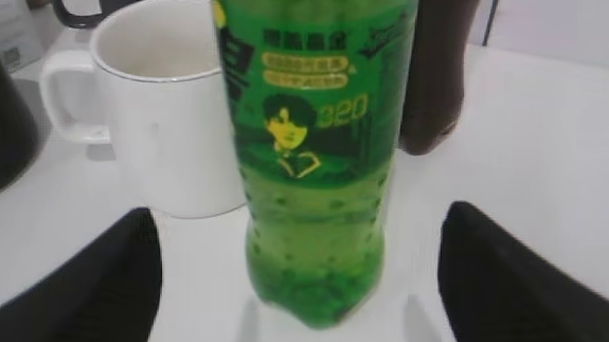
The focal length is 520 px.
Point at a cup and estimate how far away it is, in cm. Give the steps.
Pixel: (151, 57)
Endpoints: (119, 10), (153, 207)
Span in pixels = sqrt((153 - 119)**2 + (207 - 10)**2) = 200 px
Real span ~ 10.0 cm
Depth = focal length * real span / span in pixels = 520 * 10.0 / 200 = 26.0 cm
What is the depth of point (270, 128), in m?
0.155
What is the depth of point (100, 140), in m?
0.268
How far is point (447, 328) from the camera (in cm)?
20.9
